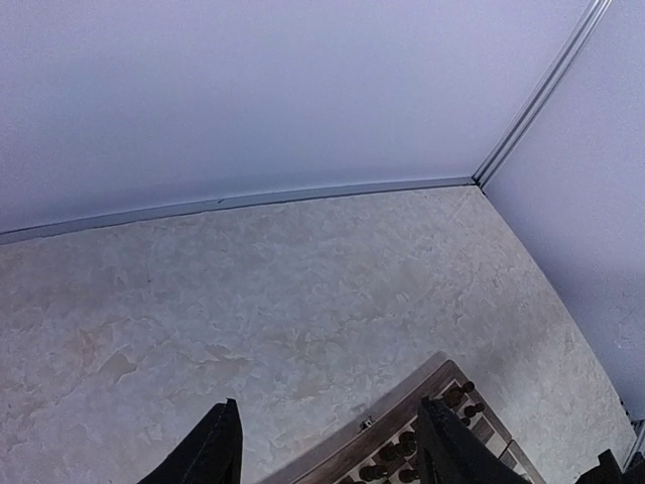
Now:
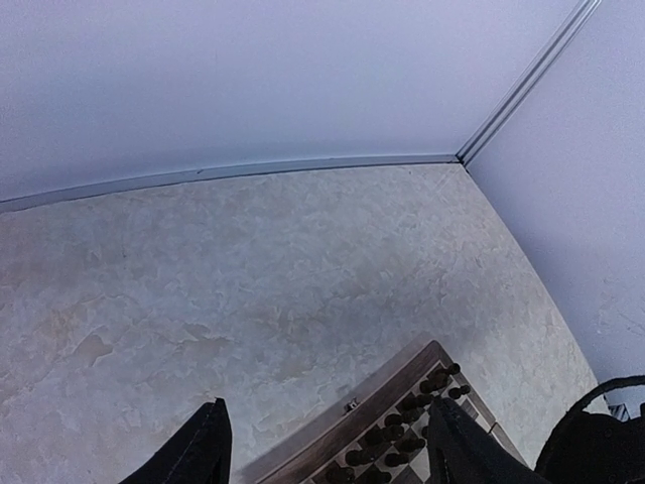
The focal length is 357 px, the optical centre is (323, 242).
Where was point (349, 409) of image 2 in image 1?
[364, 427]
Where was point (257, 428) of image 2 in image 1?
[274, 444]
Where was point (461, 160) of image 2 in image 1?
[477, 182]
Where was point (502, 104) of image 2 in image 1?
[514, 124]
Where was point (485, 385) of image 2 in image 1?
[502, 403]
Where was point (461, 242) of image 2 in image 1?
[477, 263]
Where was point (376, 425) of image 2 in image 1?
[390, 441]
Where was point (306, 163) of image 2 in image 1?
[324, 191]
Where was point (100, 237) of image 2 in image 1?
[125, 263]
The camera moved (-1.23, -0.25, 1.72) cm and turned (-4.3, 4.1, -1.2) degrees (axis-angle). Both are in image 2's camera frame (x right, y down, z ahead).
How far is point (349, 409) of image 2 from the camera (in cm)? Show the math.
Match in image 1: (364, 427)
Lens distortion: too large to triangulate
Depth ≈ 35.2 cm
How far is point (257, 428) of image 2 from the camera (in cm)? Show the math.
Match in image 1: (274, 444)
Lens distortion: too large to triangulate
Depth ≈ 31.3 cm
